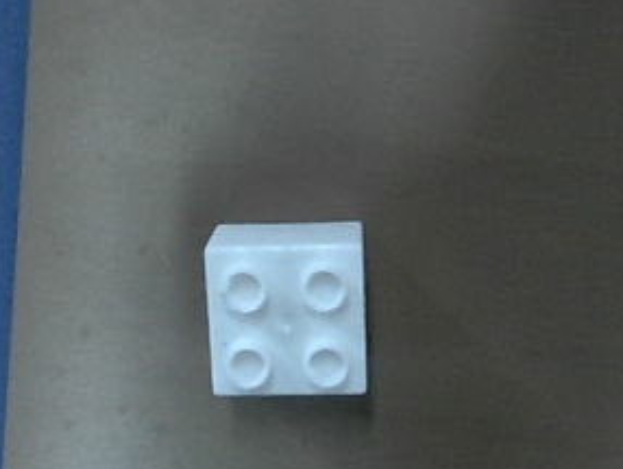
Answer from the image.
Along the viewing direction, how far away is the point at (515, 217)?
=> The point at (515, 217) sits 7.4 in from the camera.
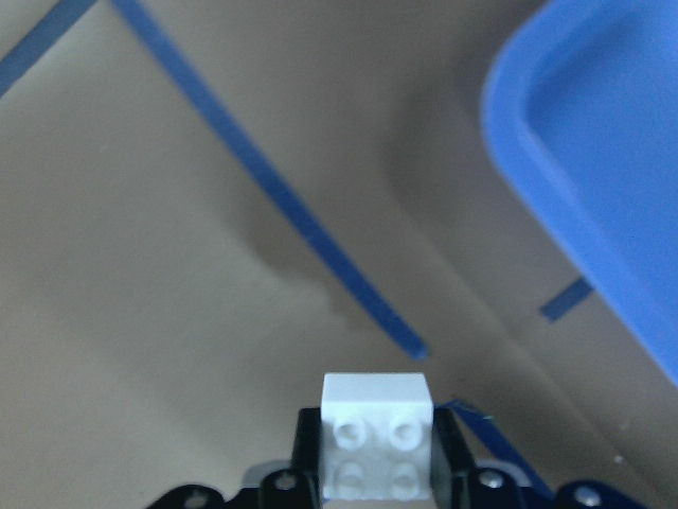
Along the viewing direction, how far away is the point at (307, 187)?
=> The point at (307, 187) sits 8.7 in from the camera.
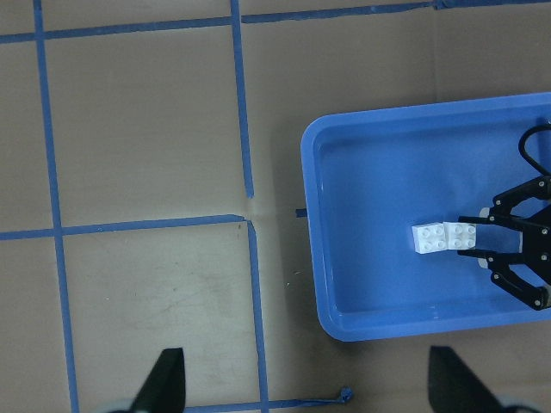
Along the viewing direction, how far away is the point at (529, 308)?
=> The point at (529, 308) sits 18.3 in from the camera.
